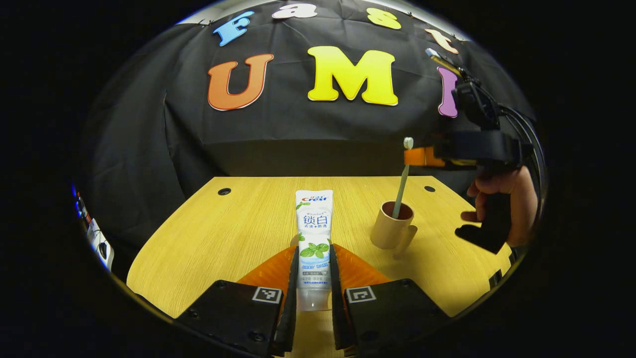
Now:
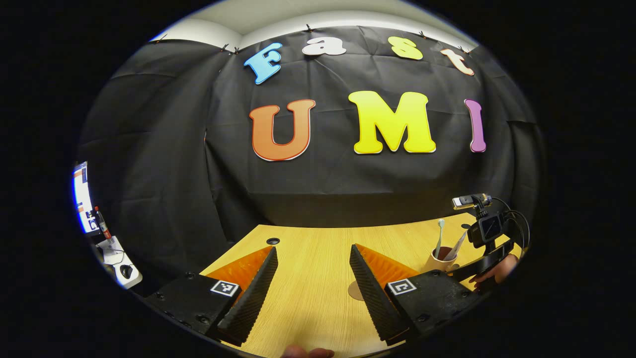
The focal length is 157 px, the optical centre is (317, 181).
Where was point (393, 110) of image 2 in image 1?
[354, 63]
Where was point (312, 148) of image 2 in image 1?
[265, 96]
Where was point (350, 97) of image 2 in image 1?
[309, 51]
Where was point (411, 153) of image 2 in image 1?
[369, 104]
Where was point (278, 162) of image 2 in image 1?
[231, 111]
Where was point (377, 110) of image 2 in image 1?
[336, 62]
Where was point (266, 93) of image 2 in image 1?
[227, 53]
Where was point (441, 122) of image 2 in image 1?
[408, 81]
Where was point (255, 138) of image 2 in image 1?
[211, 91]
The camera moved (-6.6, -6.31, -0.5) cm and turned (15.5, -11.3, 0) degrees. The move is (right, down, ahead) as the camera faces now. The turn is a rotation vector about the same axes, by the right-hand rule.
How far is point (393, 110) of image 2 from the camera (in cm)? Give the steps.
Match in image 1: (354, 63)
Lens distortion: too large to triangulate
Depth by eye: about 50.2 cm
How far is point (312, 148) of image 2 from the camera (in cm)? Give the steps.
Match in image 1: (265, 96)
Lens distortion: too large to triangulate
Depth by eye: about 57.3 cm
